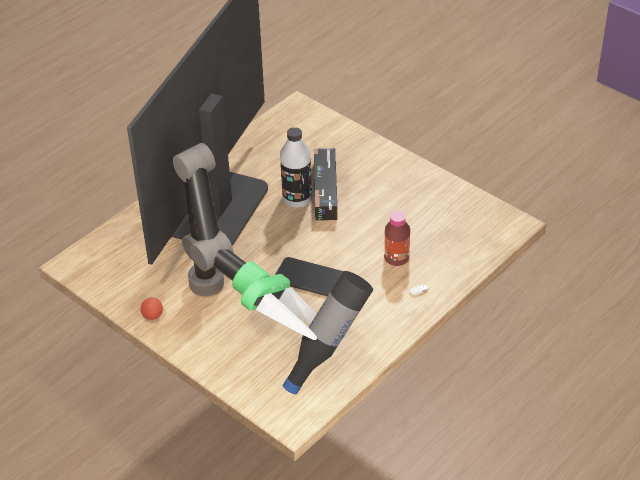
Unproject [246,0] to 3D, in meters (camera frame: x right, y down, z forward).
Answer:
(-0.146, -0.476, 2.564)

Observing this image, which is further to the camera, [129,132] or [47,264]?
[47,264]

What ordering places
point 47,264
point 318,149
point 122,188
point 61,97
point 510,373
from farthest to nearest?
point 61,97 → point 122,188 → point 510,373 → point 318,149 → point 47,264

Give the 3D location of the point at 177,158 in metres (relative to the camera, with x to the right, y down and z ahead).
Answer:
(-0.252, -0.144, 2.280)

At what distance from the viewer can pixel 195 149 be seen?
2289 mm

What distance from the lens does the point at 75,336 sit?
10.918ft

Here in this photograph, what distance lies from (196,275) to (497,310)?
1.13m

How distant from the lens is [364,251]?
2582 millimetres

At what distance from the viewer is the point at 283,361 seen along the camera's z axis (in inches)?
93.57

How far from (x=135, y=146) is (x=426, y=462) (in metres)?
1.18

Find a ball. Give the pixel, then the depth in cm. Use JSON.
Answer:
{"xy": [151, 308], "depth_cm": 242.9}

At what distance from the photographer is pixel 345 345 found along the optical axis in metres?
2.40

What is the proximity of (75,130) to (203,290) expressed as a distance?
63.25 inches

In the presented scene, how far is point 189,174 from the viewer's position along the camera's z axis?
7.458 feet

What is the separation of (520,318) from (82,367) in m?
1.13

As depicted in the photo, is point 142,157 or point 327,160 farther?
point 327,160

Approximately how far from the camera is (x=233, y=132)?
2674mm

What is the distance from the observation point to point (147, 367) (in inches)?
127.83
